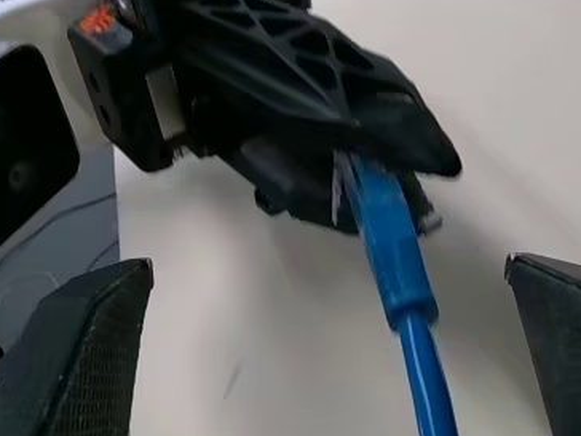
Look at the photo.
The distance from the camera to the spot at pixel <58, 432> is 61mm.
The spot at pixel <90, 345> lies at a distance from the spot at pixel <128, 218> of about 237mm.
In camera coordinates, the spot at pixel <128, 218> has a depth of 300mm.
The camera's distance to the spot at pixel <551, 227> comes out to 199mm.
